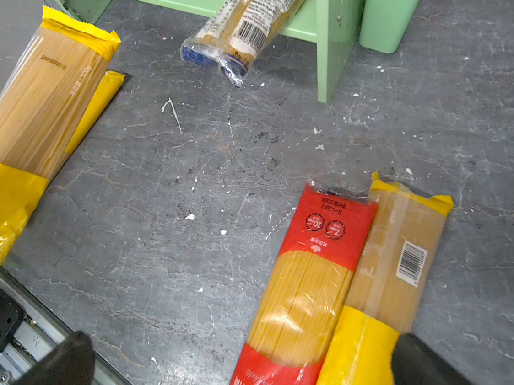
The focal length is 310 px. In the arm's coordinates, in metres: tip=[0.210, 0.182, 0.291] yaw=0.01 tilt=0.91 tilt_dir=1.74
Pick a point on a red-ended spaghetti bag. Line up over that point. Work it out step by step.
Red-ended spaghetti bag: at (304, 300)
Where the gripper would land: (296, 329)
Gap right in the image ≈ 0.010 m
Gap up in the image ≈ 0.026 m
Image right, in the arm's axes = (cos(yaw), sin(yaw)) = (cos(0.01), sin(0.01)) = (1.000, 0.010)
Image up, in the arm's axes = (-sin(yaw), cos(yaw)) = (-0.010, 1.000)
Move = gap right * image right + gap up * image up = 0.010 * (1.000, 0.010) + 0.026 * (-0.010, 1.000) = (0.010, 0.026) m
New position = tip + move = (0.210, 0.182) + (0.010, 0.026) = (0.220, 0.208) m
Distance to move = sqrt(0.010^2 + 0.026^2) = 0.028 m
Already lined up (within 0.02 m)? 0.028 >= 0.02, so no
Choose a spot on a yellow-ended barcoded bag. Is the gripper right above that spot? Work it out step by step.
Yellow-ended barcoded bag: at (395, 276)
Where the gripper would land: (296, 329)
Gap right in the image ≈ 0.103 m
Gap up in the image ≈ 0.047 m
Image right, in the arm's axes = (cos(yaw), sin(yaw)) = (cos(0.01), sin(0.01)) = (1.000, 0.010)
Image up, in the arm's axes = (-sin(yaw), cos(yaw)) = (-0.010, 1.000)
Move = gap right * image right + gap up * image up = 0.103 * (1.000, 0.010) + 0.047 * (-0.010, 1.000) = (0.103, 0.048) m
New position = tip + move = (0.210, 0.182) + (0.103, 0.048) = (0.313, 0.230) m
Distance to move = sqrt(0.103^2 + 0.048^2) = 0.114 m
Lined up (within 0.02 m)? 0.114 >= 0.02, so no
